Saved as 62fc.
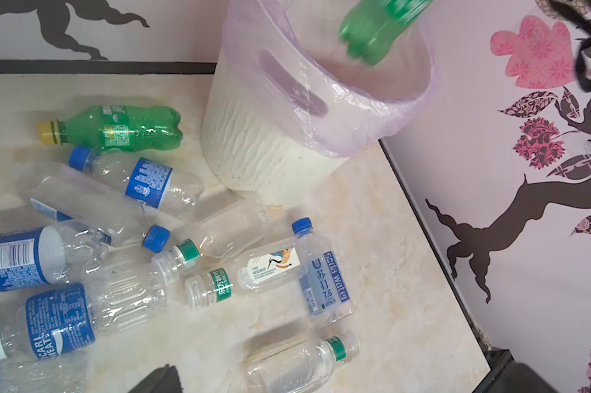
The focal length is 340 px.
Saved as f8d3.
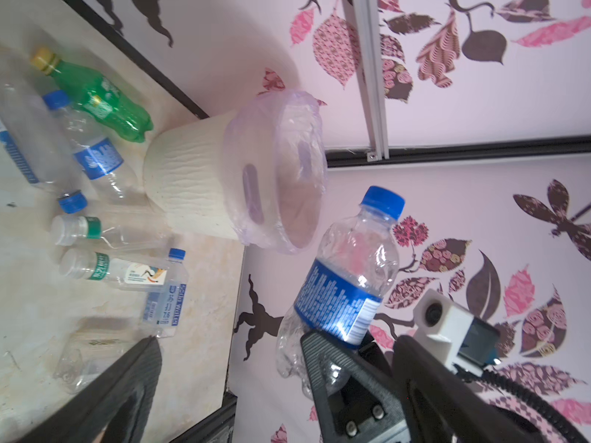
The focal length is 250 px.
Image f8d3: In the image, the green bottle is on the left.
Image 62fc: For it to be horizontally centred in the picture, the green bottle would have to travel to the right.
